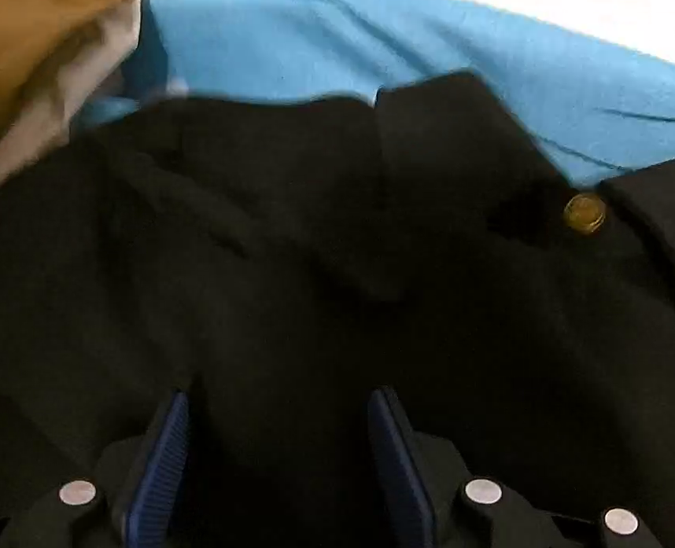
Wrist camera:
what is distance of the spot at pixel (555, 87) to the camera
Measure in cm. 19.9
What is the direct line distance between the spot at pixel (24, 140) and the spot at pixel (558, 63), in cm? 26.3
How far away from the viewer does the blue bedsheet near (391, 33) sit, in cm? 21.8
